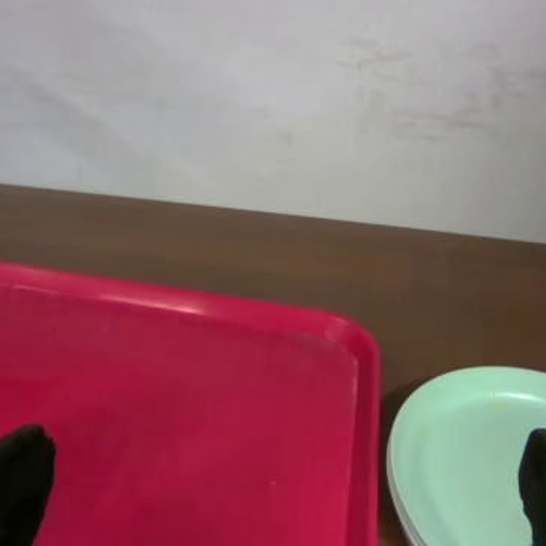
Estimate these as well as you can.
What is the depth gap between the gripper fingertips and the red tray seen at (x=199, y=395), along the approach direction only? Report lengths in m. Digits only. 0.204
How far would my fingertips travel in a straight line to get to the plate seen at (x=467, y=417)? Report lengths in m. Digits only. 0.273
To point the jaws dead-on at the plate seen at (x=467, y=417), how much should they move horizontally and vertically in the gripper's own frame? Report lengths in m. right by 0.122, down by 0.155
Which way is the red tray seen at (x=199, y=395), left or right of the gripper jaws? left
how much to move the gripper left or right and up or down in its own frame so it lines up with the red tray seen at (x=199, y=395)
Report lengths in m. left by 0.060, down by 0.150
